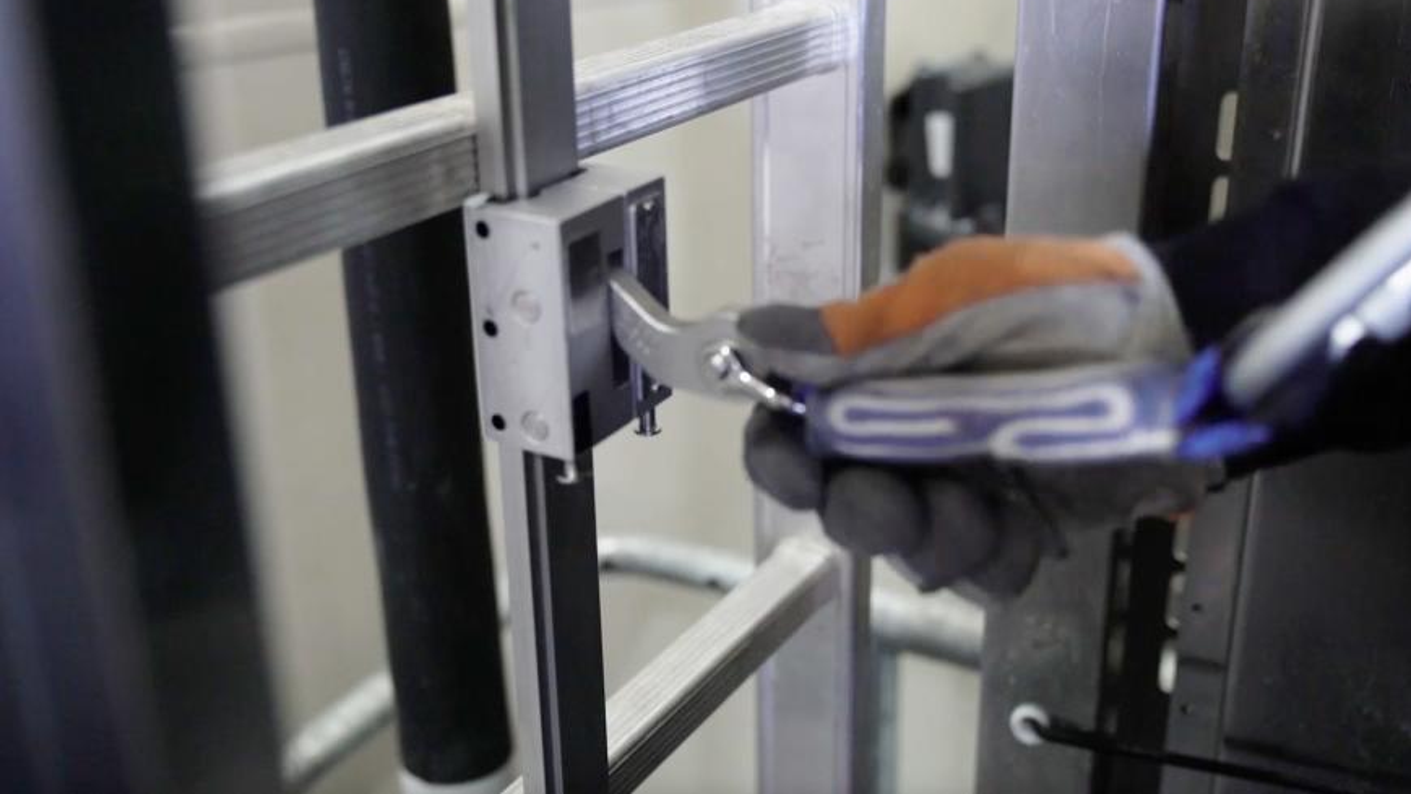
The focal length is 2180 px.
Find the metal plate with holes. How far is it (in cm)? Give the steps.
Location: (560, 306)
Opposite edges: (535, 452), (586, 169)
Span in the image = √((586 - 535)² + (452 - 169)²) = 288 px
Physical span ≈ 12.2 cm
Depth = focal length × physical span / span in the image = 2180 × 12.2 / 288 = 92.3 cm
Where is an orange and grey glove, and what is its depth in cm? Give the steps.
Location: (971, 336)
Opposite edges: (763, 489), (1179, 317)
Span in the image = √((1179 - 763)² + (489 - 317)²) = 450 px
Physical span ≈ 18.2 cm
Depth = focal length × physical span / span in the image = 2180 × 18.2 / 450 = 88.2 cm
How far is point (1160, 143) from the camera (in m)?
1.179
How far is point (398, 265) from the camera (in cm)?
113.6
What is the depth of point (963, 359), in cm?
87.8
